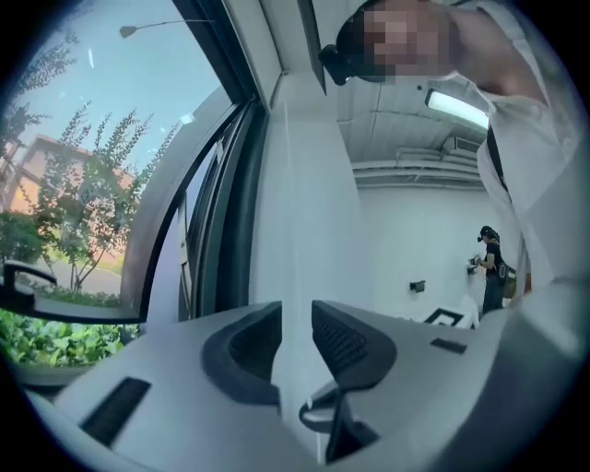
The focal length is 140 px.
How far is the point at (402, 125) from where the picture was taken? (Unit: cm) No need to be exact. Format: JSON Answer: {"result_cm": 123}
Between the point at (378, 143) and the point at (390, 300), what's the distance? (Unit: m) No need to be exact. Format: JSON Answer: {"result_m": 2.13}
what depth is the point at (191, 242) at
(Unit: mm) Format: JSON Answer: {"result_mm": 260}
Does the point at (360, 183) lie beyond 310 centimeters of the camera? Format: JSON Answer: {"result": false}
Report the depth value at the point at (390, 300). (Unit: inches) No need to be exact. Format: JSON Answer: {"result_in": 58}
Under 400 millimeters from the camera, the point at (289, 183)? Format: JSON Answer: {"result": true}
